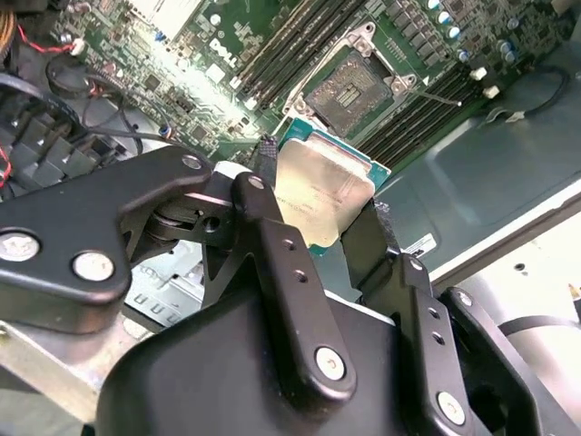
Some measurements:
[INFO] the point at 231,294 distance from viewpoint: 7.8 cm
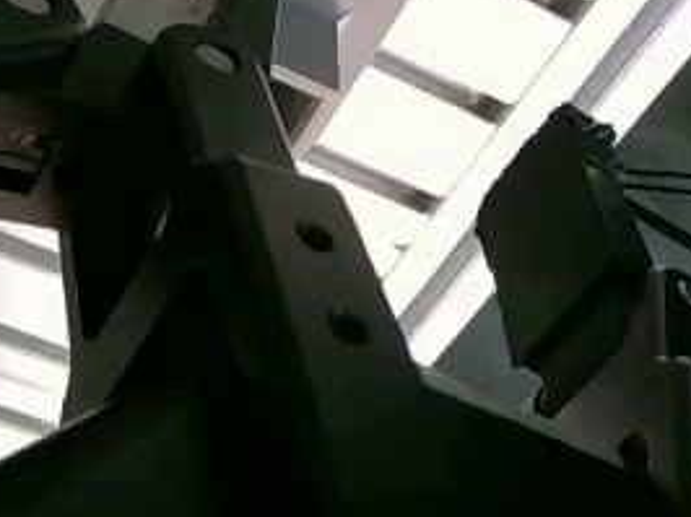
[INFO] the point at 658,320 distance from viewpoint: 11.3 cm
